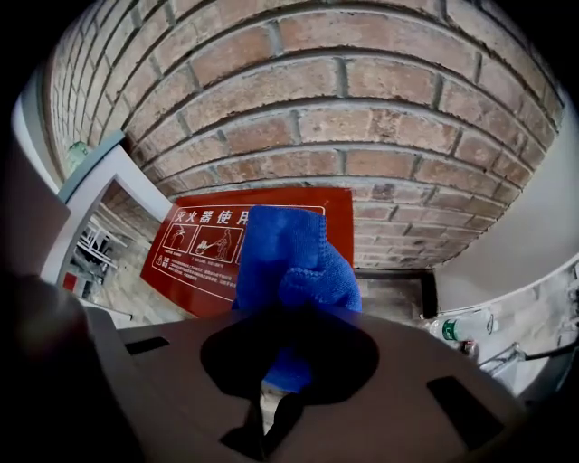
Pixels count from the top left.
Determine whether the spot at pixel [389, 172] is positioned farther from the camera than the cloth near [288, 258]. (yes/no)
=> Yes.
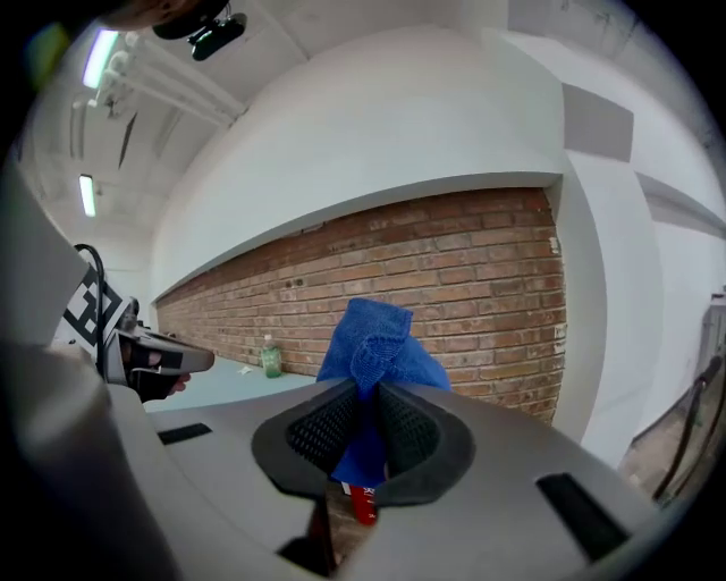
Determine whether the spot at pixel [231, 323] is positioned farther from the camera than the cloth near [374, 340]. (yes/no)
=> Yes.
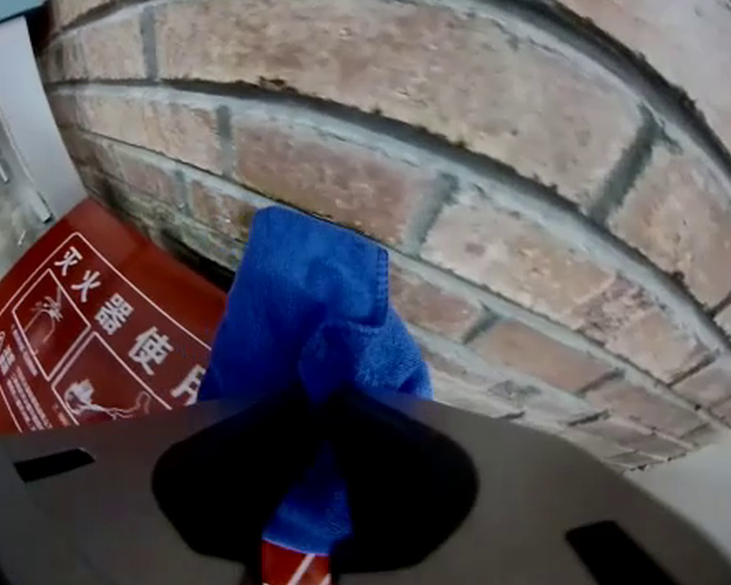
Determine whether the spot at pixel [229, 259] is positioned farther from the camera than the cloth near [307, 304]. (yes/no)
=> Yes.
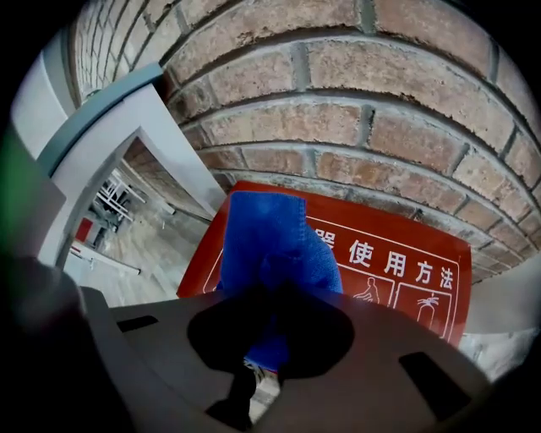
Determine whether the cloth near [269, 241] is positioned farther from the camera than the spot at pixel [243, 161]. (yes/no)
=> No.
